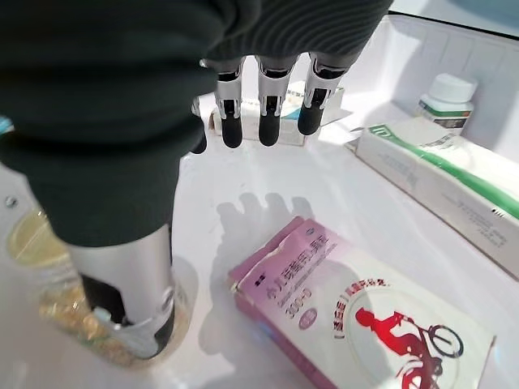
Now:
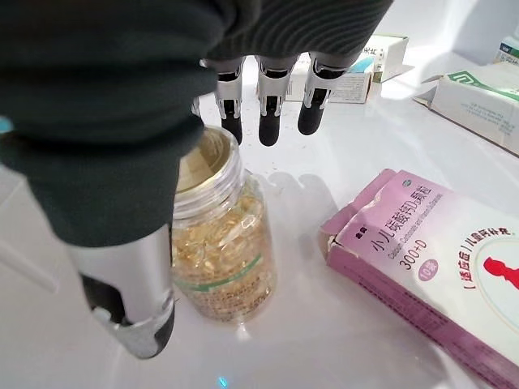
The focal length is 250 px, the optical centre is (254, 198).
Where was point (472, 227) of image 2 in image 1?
[354, 277]
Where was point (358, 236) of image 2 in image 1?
[256, 283]
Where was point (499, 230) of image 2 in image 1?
[377, 281]
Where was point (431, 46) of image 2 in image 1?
[370, 94]
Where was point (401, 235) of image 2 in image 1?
[293, 284]
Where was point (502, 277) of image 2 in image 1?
[369, 328]
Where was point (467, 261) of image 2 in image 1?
[342, 311]
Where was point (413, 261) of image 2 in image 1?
[297, 310]
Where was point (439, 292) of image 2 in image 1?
[313, 340]
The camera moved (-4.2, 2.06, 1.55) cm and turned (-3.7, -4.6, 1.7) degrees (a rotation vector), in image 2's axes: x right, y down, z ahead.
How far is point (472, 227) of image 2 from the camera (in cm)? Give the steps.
Same point in image 1: (354, 277)
Lens distortion: small
Without the rotation = (354, 277) rotated by (3.7, 4.6, -1.7) degrees = (378, 259)
Disparity in x = 378 − 472 = -94 px
Pixels from centre = 378 − 254 = 124 px
Depth = (focal length × move right − pixels from centre × move ahead) / disparity = (250 × (-4.2) − 124 × 1.55) / (-94) = (-1050 − 192.2) / (-94) = -1242.2 / (-94) = 13.2 cm
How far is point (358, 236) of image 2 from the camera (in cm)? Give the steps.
Same point in image 1: (256, 283)
Lens distortion: small
Without the rotation = (256, 283) rotated by (3.7, 4.6, -1.7) degrees = (278, 265)
Disparity in x = 278 − 358 = -80 px
Pixels from centre = 278 − 254 = 24 px
Depth = (focal length × move right − pixels from centre × move ahead) / disparity = (250 × (-4.2) − 24 × 1.55) / (-80) = (-1050 − 37.2) / (-80) = -1087.2 / (-80) = 13.6 cm
